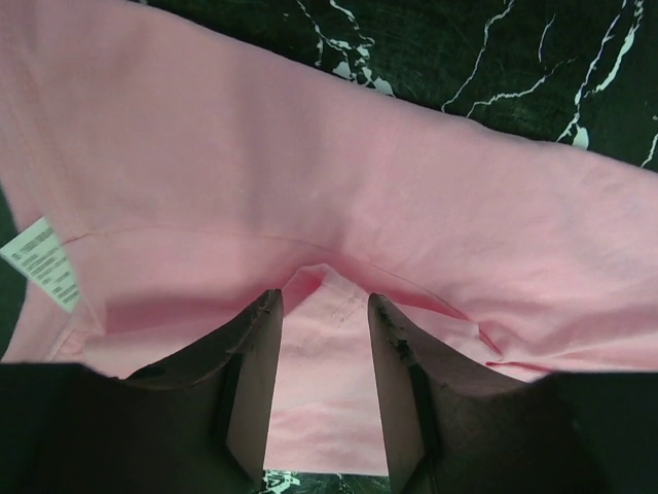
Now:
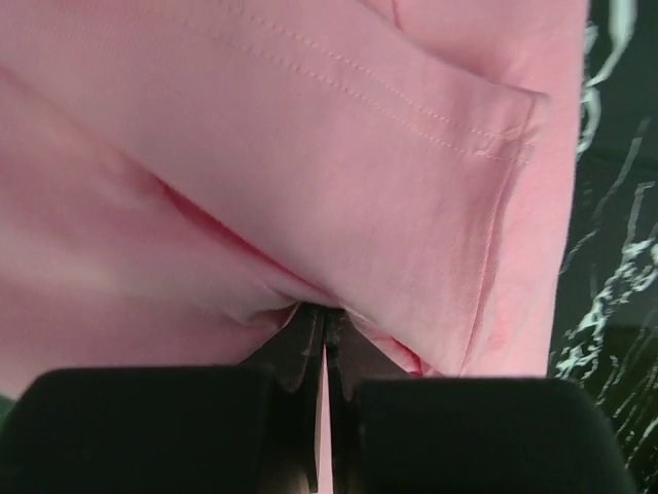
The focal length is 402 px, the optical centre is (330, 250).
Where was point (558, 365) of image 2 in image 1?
out of view
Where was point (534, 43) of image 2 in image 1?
out of view
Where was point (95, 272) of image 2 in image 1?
out of view
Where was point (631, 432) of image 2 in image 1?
out of view
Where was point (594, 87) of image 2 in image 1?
out of view
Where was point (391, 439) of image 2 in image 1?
on the gripper
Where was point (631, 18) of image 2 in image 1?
out of view
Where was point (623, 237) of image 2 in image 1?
out of view
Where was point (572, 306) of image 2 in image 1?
out of view
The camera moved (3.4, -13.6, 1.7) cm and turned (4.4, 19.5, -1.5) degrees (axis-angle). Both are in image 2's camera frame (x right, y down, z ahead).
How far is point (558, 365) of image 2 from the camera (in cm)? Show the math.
Same point in image 1: out of view, so can't triangulate
Estimated depth ≈ 26.1 cm
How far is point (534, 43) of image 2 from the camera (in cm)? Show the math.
Same point in image 1: out of view, so can't triangulate
Estimated depth ≈ 14.0 cm
